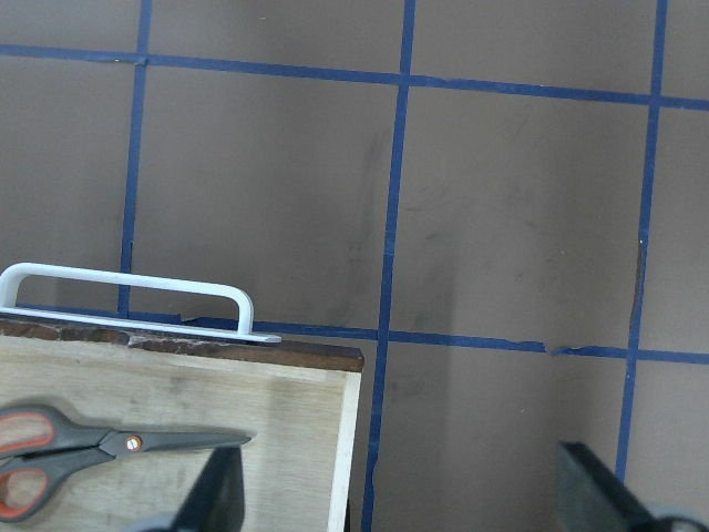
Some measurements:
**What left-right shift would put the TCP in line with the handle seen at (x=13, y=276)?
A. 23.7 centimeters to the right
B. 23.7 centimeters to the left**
B.

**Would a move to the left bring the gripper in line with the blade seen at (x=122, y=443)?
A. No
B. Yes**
B.

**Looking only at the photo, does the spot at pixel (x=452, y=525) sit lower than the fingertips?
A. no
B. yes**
B.

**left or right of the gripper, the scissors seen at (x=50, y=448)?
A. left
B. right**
A.

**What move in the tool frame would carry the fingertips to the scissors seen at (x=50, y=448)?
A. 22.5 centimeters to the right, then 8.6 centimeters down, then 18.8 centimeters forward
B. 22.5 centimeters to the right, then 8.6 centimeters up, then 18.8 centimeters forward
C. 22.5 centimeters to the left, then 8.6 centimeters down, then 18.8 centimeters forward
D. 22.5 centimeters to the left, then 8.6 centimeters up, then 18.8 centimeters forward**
C.

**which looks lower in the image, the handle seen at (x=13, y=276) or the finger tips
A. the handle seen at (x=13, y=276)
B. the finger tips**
B.

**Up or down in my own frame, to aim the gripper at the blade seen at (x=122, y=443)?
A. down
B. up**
A.

